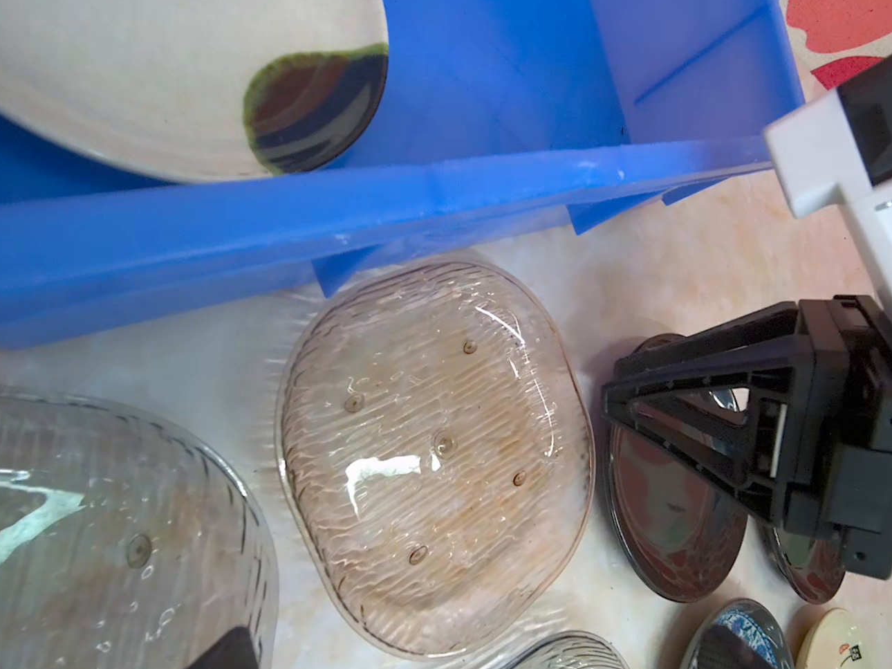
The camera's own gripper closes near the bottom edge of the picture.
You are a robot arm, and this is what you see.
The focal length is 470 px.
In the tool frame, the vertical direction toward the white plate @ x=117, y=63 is up.
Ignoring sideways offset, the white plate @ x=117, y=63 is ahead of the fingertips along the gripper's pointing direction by 11.2 centimetres.
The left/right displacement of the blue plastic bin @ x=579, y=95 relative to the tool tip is 6.6 centimetres right.
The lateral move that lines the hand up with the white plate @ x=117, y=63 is 11.1 centimetres left.
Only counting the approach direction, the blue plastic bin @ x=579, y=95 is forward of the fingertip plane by 26.8 centimetres.
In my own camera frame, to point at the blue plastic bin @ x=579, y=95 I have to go up.
